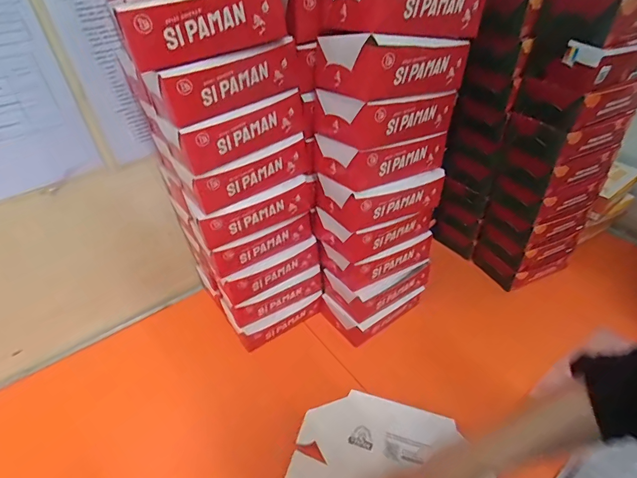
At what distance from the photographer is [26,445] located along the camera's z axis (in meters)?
0.669

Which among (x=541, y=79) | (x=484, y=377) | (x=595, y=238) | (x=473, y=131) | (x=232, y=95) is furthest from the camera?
(x=595, y=238)

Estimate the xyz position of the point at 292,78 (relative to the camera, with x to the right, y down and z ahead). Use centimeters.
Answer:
(-3.5, -21.8, 52.1)

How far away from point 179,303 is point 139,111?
0.407 meters

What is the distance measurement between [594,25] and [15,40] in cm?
83.5

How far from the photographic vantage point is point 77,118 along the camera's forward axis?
59.4 cm

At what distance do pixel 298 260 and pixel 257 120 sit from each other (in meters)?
0.268

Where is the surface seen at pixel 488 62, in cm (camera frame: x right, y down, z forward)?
(28.8, -29.9, 65.0)

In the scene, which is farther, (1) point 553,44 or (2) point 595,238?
(2) point 595,238

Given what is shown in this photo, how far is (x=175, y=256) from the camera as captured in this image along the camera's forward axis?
0.800 metres

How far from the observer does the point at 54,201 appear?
631 mm

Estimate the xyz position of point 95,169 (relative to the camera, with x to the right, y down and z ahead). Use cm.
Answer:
(-37.3, -11.6, 64.3)

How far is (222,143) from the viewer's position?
49.8 cm

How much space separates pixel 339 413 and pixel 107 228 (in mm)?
518

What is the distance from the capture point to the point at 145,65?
0.419 m

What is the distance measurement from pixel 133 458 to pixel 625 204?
3.752ft

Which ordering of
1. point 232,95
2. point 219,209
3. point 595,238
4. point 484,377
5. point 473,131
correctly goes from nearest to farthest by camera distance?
point 232,95 → point 219,209 → point 473,131 → point 484,377 → point 595,238

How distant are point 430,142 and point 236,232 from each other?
323 millimetres

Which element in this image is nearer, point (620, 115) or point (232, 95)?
point (232, 95)

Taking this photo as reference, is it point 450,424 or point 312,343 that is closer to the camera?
point 450,424

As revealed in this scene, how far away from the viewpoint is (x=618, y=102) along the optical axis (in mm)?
640

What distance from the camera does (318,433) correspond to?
604 mm

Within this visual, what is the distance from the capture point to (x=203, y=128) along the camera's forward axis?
1.564 feet
